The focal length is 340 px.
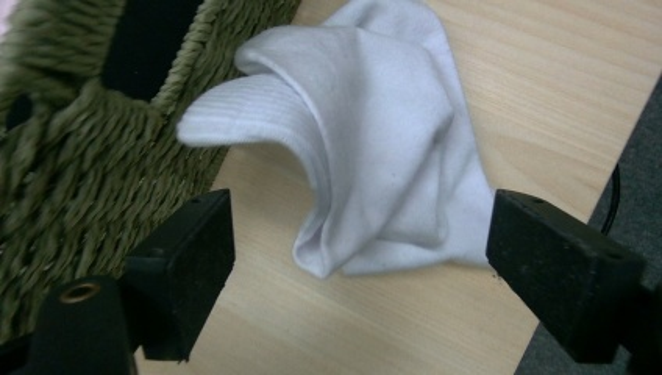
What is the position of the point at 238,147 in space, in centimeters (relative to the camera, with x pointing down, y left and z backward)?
(-2.2, 5.1, -18.8)

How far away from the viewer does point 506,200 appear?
8.8 centimetres

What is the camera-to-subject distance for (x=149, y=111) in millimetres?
114

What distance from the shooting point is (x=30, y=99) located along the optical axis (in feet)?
0.272

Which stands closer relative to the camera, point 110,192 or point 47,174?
point 47,174

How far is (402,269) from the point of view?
17.5 cm

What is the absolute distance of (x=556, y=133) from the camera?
169mm

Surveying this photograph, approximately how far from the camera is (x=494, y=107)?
17.3cm

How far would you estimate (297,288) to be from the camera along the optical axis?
0.182 meters

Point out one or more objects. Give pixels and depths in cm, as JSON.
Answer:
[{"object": "basket wall", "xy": [71, 180], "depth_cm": 10.0}, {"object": "sock", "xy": [391, 141], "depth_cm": 15.2}]

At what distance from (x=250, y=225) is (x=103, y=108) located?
101 mm

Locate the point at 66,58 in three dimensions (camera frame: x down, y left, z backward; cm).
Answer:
(-3.1, 6.4, -8.2)

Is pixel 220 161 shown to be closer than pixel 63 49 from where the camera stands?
No

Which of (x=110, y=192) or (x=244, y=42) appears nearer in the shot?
(x=110, y=192)

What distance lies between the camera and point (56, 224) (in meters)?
0.104

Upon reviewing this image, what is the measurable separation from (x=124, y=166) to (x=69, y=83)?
38mm

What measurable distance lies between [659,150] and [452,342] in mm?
908

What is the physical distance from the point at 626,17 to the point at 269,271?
222 mm
